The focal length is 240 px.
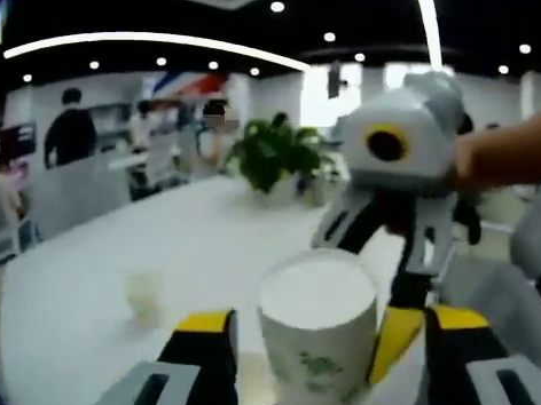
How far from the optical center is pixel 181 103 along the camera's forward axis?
493.1cm

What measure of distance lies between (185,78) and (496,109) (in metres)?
7.059

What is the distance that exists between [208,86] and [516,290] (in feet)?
21.427

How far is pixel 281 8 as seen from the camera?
2406mm

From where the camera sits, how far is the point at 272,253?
1.910ft

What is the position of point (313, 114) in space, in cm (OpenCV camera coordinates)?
(101.3, -220.5, 578.5)

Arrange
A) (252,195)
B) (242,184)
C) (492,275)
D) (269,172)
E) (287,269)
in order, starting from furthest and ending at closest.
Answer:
(242,184) > (252,195) > (269,172) > (492,275) > (287,269)

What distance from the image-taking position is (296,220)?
0.759 meters

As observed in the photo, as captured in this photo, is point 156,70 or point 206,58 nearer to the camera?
point 156,70

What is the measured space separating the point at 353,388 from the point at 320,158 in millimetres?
788

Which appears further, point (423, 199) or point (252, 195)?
point (252, 195)

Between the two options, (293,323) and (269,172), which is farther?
(269,172)

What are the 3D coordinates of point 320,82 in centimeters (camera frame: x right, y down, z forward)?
(111.3, -297.9, 544.8)

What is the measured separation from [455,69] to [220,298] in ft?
18.924

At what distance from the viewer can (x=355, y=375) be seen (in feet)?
0.304

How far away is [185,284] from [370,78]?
5.765 m

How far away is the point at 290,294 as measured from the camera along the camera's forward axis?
9.8cm

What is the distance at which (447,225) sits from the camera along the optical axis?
0.124m

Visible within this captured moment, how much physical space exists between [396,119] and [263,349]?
342mm

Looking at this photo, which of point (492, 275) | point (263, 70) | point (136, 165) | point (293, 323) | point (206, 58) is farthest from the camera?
point (263, 70)

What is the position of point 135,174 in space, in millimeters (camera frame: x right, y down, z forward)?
(-1641, -330, 2596)

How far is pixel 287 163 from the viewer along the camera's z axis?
81.9cm

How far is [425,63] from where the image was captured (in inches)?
152.17
